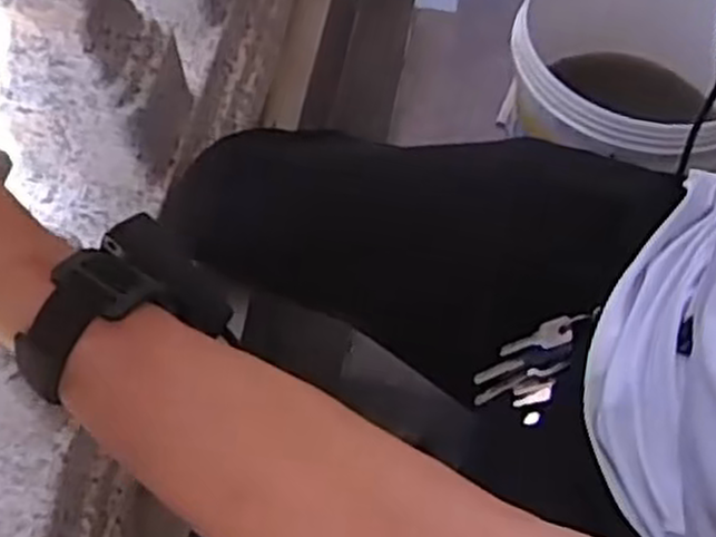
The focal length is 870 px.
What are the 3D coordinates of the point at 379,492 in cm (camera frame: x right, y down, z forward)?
(0.8, 8.3, 32.4)

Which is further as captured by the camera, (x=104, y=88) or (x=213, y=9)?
(x=213, y=9)

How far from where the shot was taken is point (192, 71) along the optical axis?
32.48 inches

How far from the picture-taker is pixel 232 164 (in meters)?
0.706

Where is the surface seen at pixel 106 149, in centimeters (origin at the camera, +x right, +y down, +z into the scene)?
(-20.5, -9.7, 71.4)

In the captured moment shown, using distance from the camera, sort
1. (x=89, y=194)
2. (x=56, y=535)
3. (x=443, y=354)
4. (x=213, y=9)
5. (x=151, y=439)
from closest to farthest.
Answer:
(x=151, y=439) < (x=56, y=535) < (x=443, y=354) < (x=89, y=194) < (x=213, y=9)

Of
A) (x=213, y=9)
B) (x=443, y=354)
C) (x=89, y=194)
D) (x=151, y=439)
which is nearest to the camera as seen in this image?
(x=151, y=439)

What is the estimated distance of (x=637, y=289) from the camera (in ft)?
1.914

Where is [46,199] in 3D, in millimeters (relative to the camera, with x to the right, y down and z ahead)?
(-263, -58, 741)

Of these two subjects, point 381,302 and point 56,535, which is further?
point 381,302

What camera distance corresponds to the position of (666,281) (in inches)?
22.21

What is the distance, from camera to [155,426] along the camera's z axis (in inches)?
13.21

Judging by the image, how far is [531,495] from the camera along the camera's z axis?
1.913 ft

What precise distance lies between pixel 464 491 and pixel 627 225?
0.331 m

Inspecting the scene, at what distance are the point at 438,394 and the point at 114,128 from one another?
0.330 m

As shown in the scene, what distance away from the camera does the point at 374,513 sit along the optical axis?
31.6 cm

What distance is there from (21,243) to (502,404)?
384 millimetres

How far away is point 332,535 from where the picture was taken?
312 millimetres

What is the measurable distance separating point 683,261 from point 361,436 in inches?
12.19

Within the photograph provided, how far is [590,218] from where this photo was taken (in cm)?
62.9

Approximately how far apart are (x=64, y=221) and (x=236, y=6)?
29.7 centimetres

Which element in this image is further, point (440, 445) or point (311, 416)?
point (440, 445)
